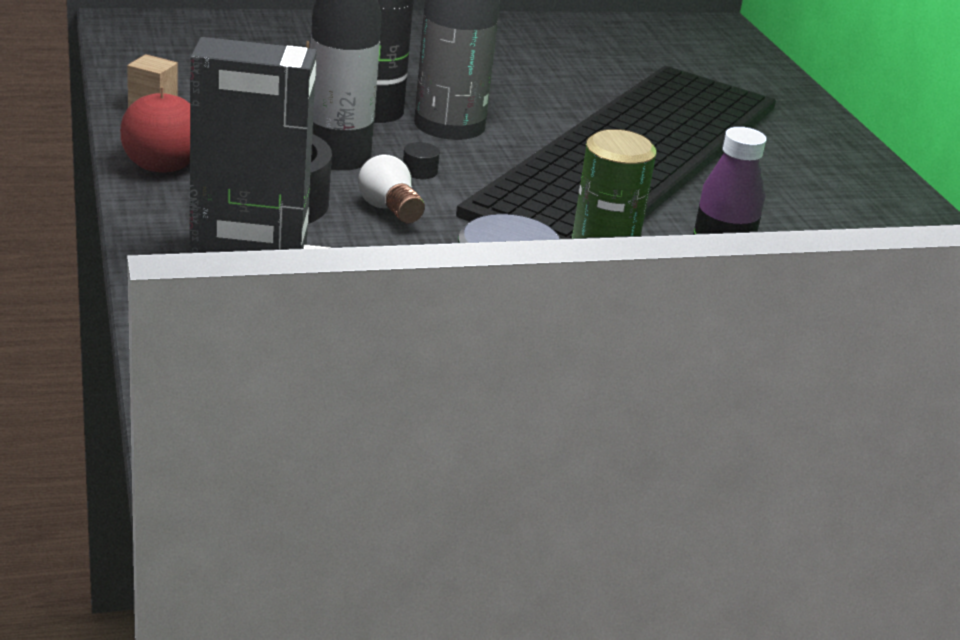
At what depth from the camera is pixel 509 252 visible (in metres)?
0.66

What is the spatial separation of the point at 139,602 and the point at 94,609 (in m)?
1.44

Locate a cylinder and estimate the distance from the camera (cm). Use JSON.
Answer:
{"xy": [421, 160], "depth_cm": 133.6}

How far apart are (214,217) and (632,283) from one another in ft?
1.86

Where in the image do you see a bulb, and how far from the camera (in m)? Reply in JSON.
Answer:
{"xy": [390, 188], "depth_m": 1.255}

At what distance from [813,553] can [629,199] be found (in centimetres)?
40.1

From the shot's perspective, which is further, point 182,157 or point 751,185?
point 182,157

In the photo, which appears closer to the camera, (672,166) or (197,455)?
(197,455)

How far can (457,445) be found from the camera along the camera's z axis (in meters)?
0.70

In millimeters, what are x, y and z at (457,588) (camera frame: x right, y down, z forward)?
(-11, 134, 745)

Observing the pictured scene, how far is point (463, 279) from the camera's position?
25.51 inches

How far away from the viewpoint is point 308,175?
117.3 centimetres

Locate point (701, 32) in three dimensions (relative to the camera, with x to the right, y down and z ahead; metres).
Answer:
(0.259, -0.337, 1.753)

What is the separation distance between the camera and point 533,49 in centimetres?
165.0

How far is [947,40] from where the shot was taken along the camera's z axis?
1414 mm

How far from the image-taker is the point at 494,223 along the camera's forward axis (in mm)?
1213

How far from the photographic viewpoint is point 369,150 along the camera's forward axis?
1.36 m

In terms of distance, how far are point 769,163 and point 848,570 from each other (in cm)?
70.8

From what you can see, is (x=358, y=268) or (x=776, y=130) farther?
(x=776, y=130)
